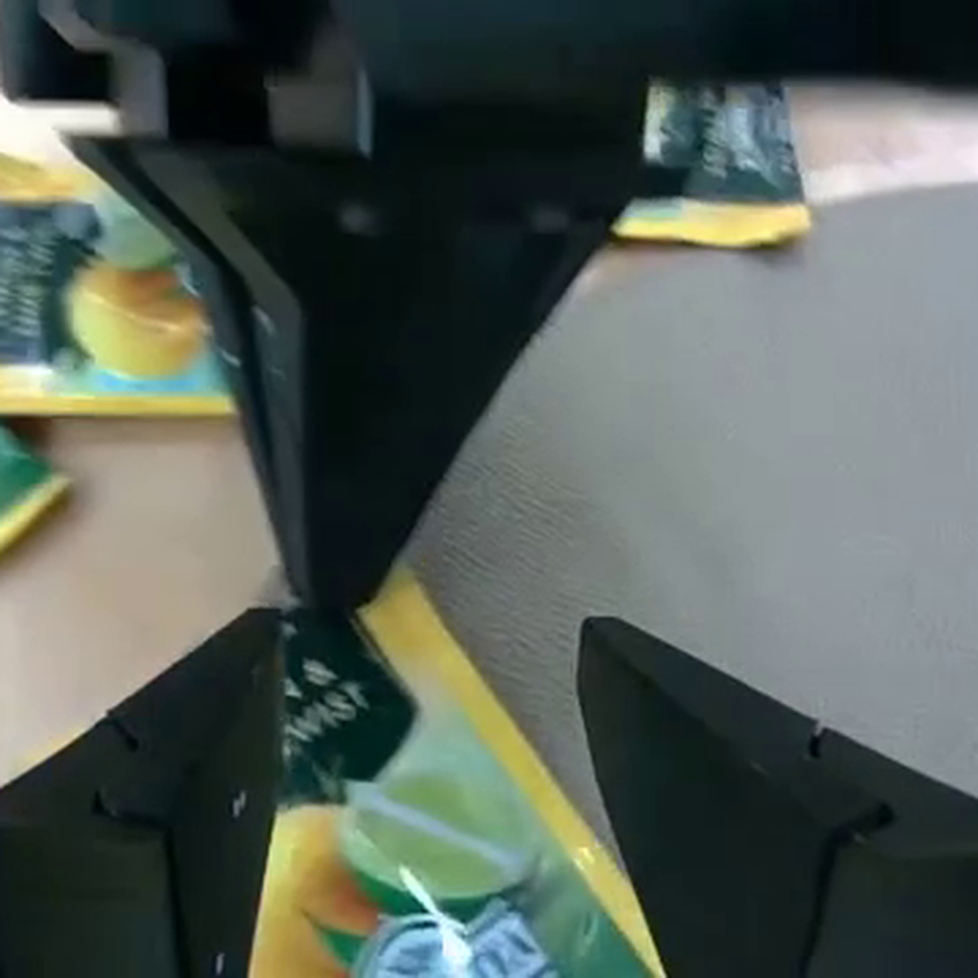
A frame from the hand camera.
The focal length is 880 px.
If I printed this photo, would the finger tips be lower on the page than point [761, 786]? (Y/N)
N
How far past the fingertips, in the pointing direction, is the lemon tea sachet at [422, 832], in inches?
0.3 inches
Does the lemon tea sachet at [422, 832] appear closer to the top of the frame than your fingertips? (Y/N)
N
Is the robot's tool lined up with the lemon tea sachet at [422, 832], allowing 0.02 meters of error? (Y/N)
N
